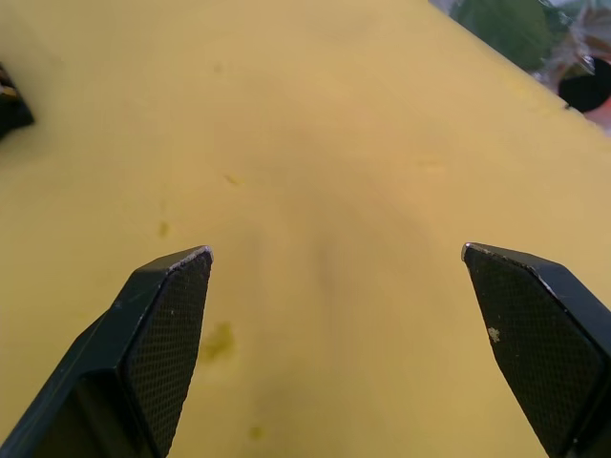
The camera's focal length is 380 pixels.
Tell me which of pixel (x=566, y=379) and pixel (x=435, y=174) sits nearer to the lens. Pixel (x=566, y=379) is the nearer one.
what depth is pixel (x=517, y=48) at 14.1 inches from the camera.
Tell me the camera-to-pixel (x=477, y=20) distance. Estimated at 14.4 inches.
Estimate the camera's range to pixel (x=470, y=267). Maybe 4.0 inches.
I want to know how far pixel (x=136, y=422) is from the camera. Looks like 2.4 inches.
